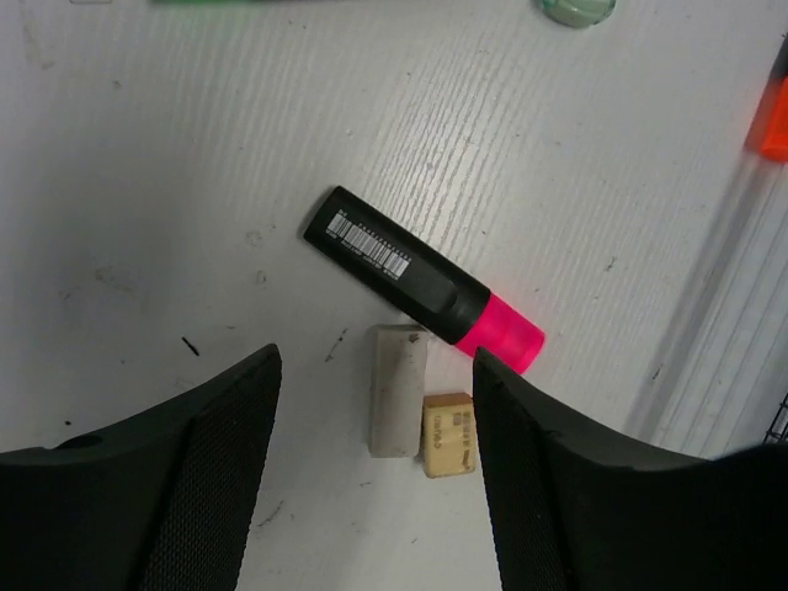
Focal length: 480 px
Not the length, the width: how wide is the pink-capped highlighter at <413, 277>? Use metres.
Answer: 0.026 m.
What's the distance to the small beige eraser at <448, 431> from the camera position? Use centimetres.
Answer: 20.1 cm.
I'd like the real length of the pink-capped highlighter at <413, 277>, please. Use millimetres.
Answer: 105 mm.
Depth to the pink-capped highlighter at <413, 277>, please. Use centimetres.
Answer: 18.2 cm.
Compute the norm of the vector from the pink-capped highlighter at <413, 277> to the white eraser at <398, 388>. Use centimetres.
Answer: 4.7 cm.
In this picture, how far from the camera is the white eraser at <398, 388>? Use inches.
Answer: 7.7 in.
